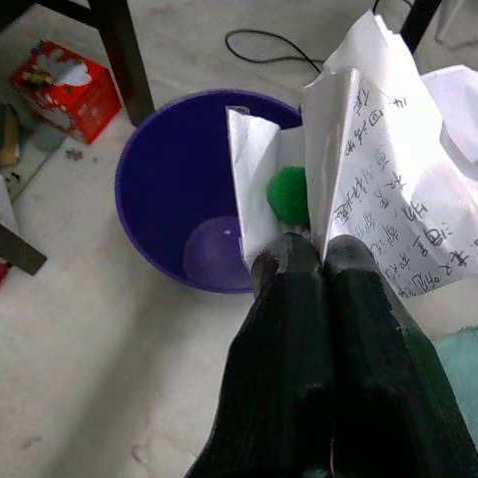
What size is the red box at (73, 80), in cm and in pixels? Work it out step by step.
Real span ≈ 14.3 cm
Edge pixels: (48, 120), (87, 59)
Apparent span = √((87 - 48)² + (120 - 59)²) = 72 px
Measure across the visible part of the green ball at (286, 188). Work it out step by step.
Real span ≈ 1.7 cm
Edge pixels: (285, 168), (289, 225)
Apparent span = √((289 - 285)² + (225 - 168)²) = 57 px
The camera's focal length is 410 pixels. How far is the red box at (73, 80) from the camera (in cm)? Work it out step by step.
Distance from the camera = focal length · real span / apparent span = 410 · 14.3 / 72 = 81.4 cm
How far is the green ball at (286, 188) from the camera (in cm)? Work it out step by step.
Distance from the camera = focal length · real span / apparent span = 410 · 1.7 / 57 = 12.2 cm
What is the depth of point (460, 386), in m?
0.356
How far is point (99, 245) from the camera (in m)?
0.771
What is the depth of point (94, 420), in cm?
66.8
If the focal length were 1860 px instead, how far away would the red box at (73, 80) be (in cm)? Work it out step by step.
Distance from the camera = focal length · real span / apparent span = 1860 · 14.3 / 72 = 369.4 cm
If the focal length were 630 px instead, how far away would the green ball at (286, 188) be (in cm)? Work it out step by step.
Distance from the camera = focal length · real span / apparent span = 630 · 1.7 / 57 = 18.8 cm
